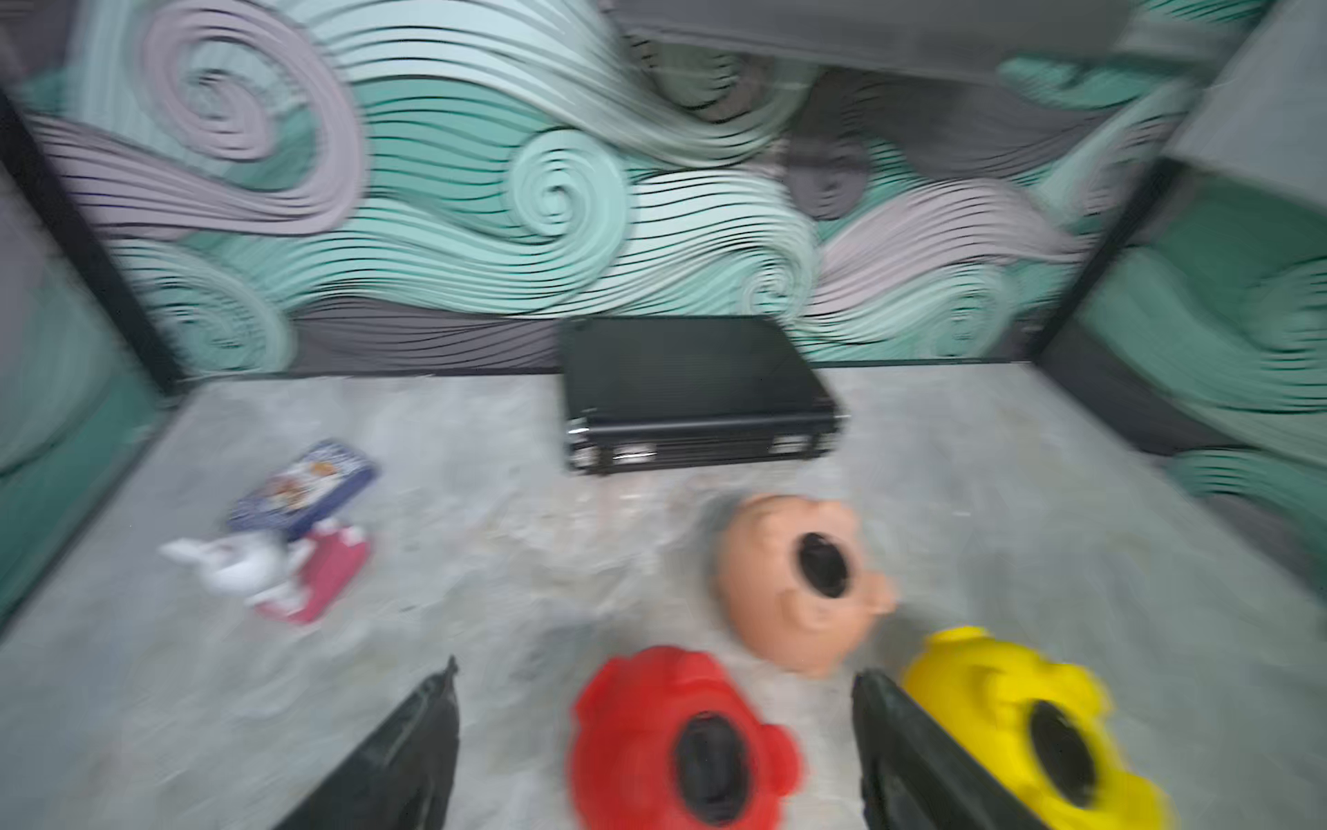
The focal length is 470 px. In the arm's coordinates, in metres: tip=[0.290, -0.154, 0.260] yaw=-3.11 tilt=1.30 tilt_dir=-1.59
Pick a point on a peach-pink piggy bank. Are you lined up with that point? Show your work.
Peach-pink piggy bank: pixel (804, 597)
Going straight down, the gripper lands: below the image
Offset right in the image ~ 0.117 m
Offset up in the image ~ 0.108 m
Image right, in the arm's axes = (cos(yaw), sin(yaw)) = (cos(-3.11), sin(-3.11)) = (-1.000, -0.032)
Image up, in the arm's axes = (-sin(yaw), cos(yaw)) = (0.032, -1.000)
Move = offset right * image right + offset up * image up = 0.117 * (-1.000, -0.032) + 0.108 * (0.032, -1.000) = (-0.114, -0.112) m
New position = tip + move = (0.290, -0.154) + (-0.114, -0.112) = (0.176, -0.266) m
Length of the move = sqrt((-0.114)**2 + (-0.112)**2) = 0.160 m
Lined up (within 0.02 m)? 0.160 >= 0.02, so no
